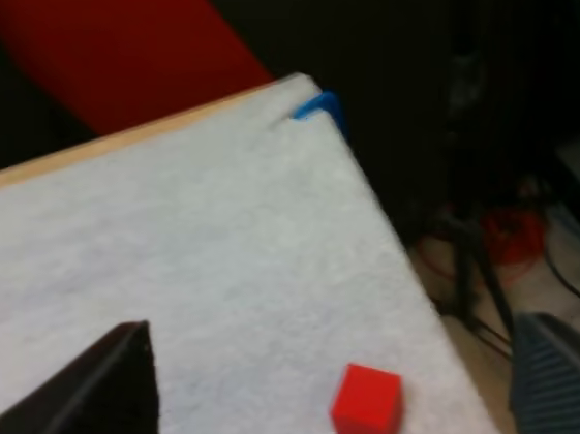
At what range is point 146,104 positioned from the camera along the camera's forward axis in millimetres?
1056

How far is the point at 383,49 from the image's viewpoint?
112.2 cm

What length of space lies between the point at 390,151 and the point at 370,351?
857mm

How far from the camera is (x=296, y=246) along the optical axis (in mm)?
577

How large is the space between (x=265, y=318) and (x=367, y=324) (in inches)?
3.38

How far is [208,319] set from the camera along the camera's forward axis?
53.5cm

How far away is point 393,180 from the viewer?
135.9cm

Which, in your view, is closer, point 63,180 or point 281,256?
point 281,256

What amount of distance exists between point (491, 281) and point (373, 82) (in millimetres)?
434

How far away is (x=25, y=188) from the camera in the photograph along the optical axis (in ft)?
2.333

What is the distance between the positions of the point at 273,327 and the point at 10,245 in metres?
0.306

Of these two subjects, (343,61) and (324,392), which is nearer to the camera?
(324,392)

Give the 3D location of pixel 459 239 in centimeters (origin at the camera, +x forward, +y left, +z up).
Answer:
(117.9, -31.8, -4.2)

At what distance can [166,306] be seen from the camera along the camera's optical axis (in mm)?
553

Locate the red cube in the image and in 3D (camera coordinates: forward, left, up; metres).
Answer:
(367, 405), at (0.413, -0.051, -0.124)

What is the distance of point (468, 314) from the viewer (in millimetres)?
1355

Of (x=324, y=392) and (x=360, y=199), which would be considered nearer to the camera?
(x=324, y=392)

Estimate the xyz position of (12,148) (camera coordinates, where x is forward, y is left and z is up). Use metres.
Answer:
(0.903, 0.391, 0.097)
